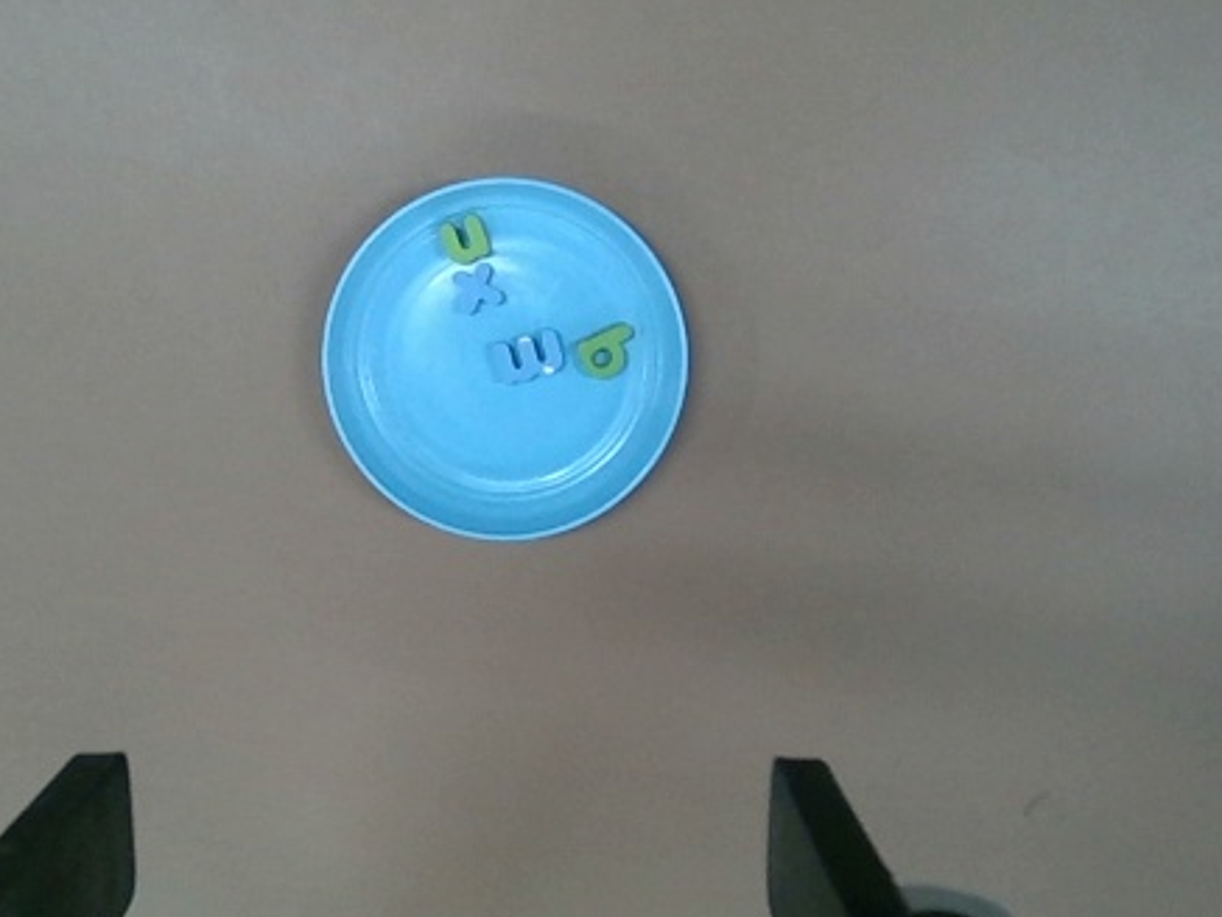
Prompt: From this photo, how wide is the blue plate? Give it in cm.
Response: Roughly 20.0 cm.

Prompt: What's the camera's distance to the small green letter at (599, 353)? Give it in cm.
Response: Roughly 60.6 cm.

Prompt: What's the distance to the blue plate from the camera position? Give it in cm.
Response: Roughly 60.9 cm.

